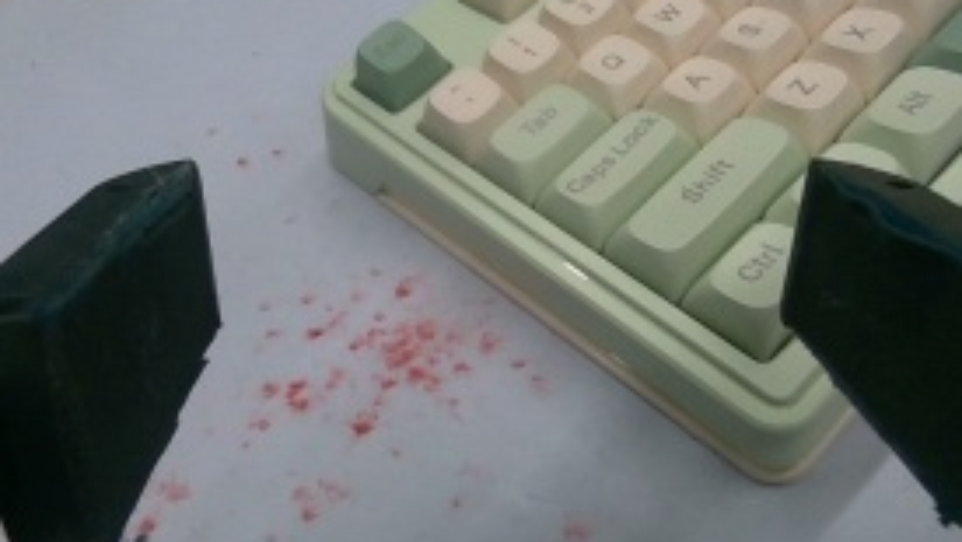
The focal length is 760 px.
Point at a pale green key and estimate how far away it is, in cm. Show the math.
Location: (722, 190)
Endpoints: (638, 274), (781, 131)
Size in pixels = √((781 - 638)² + (274 - 131)²) = 202 px
True size ≈ 4.0 cm
Depth = focal length × true size / size in pixels = 760 × 4.0 / 202 = 15.0 cm
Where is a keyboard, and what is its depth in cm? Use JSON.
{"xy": [890, 1], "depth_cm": 15.9}
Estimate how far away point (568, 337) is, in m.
0.163
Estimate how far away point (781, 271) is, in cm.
12.9
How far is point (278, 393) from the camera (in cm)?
18.0
